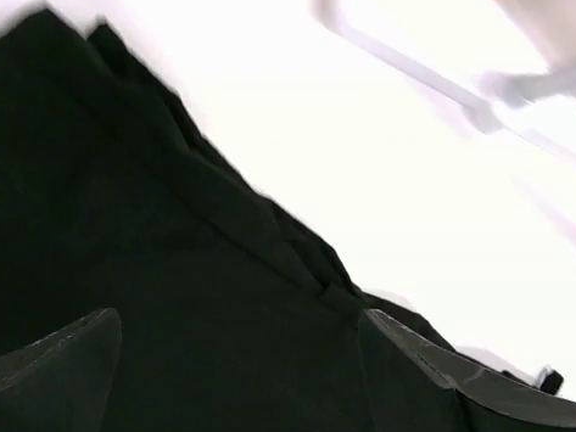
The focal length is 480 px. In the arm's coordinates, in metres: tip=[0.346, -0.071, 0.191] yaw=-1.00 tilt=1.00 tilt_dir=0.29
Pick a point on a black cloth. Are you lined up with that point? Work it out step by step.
Black cloth: pixel (48, 188)
Spot straight below the gripper: (150, 307)
Gap right in the picture: about -0.061 m
Gap up in the picture: about 0.071 m
Picture right, in the arm's axes = (cos(yaw), sin(yaw)) = (cos(-1.00), sin(-1.00)) = (0.540, -0.841)
Picture up, in the arm's axes = (-sin(yaw), cos(yaw)) = (0.841, 0.540)
Move = gap right * picture right + gap up * picture up = -0.061 * (0.540, -0.841) + 0.071 * (0.841, 0.540) = (0.027, 0.090) m
Goal = tip + move = (0.346, -0.071) + (0.027, 0.090) = (0.373, 0.019) m
Distance to move = sqrt(0.027^2 + 0.090^2) = 0.094 m
Lined up (within 0.02 m)? 0.094 >= 0.02, so no
